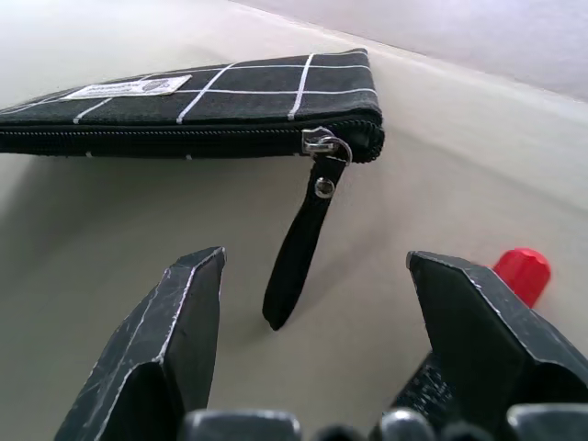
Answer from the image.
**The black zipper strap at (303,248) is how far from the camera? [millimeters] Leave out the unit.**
124

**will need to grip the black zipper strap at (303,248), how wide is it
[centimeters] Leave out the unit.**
1.1

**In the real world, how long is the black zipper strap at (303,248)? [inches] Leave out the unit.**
2.5

